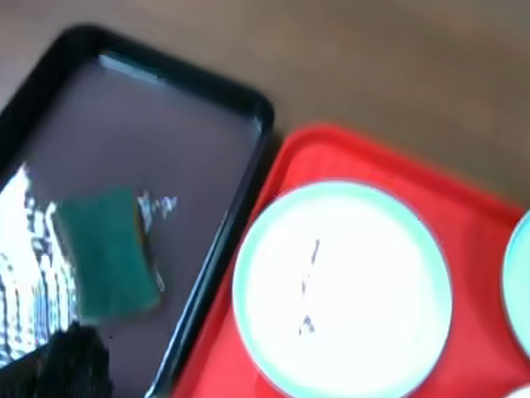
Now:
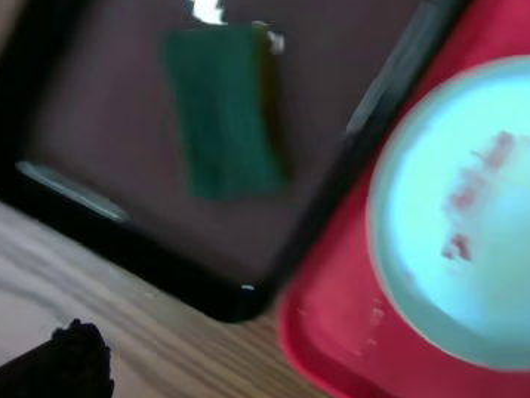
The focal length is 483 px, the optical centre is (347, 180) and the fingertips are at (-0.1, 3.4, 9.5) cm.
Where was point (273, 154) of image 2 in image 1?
[151, 272]
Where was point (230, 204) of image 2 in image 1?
[114, 323]
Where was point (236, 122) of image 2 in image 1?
[119, 253]
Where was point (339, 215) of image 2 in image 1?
[210, 319]
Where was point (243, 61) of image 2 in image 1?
[122, 210]
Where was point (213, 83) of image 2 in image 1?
[100, 228]
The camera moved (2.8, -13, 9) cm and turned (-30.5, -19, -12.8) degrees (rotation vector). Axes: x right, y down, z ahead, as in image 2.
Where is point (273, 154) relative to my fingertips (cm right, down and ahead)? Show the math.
In image 1: (151, 272)
Lens distortion: small
Without the rotation = (151, 272) rotated by (30.5, 19, 12.8) degrees = (331, -19)
Parallax in y = -19 − 154 = -173 px
Pixels from centre = -19 − 180 = -199 px
Depth = (focal length × move down − pixels from centre × move ahead) / parallax = (483 × (-13) − (-199) × 9) / (-173) = (-6279 − (-1791)) / (-173) = -4488 / (-173) = 25.9 cm
Right of the camera = (x − centre x) × depth / focal length = (273 − 347) × 25.9 / 483 = -4.0 cm
Down from the camera = (y − centre y) × depth / focal length = (154 − 180) × 25.9 / 483 = -1.4 cm
Offset = (right, down, depth) − fingertips = (-4.0, -1.4, 25.9) − (-0.1, 3.4, 9.5) = (-3.9, -4.8, 16.4) cm
Would closing now pinch that exact spot? no
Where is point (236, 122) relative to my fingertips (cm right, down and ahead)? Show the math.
In image 1: (119, 253)
Lens distortion: small
Without the rotation = (119, 253) rotated by (30.5, 19, 12.8) degrees = (304, -45)
Parallax in y = -45 − 122 = -167 px
Pixels from centre = -45 − 180 = -225 px
Depth = (focal length × move down − pixels from centre × move ahead) / parallax = (483 × (-13) − (-225) × 9) / (-167) = (-6279 − (-2025)) / (-167) = -4254 / (-167) = 25.5 cm
Right of the camera = (x − centre x) × depth / focal length = (236 − 347) × 25.5 / 483 = -5.9 cm
Down from the camera = (y − centre y) × depth / focal length = (122 − 180) × 25.5 / 483 = -3.1 cm
Offset = (right, down, depth) − fingertips = (-5.9, -3.1, 25.5) − (-0.1, 3.4, 9.5) = (-5.8, -6.5, 16.0) cm
Would closing now pinch that exact spot? no
